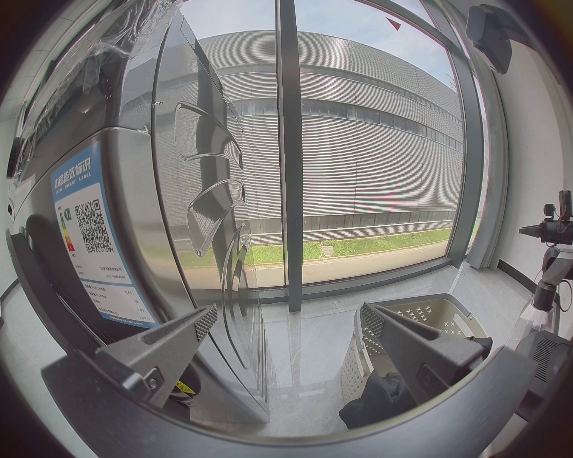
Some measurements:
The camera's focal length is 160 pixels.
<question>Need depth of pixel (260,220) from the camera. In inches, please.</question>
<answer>28.9 in</answer>
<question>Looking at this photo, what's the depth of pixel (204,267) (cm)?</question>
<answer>13.1 cm</answer>
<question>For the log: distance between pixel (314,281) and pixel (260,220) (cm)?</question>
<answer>50.1 cm</answer>
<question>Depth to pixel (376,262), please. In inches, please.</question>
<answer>36.5 in</answer>
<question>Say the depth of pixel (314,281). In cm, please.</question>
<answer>91.8 cm</answer>
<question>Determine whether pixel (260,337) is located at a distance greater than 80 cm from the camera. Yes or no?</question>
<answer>no</answer>
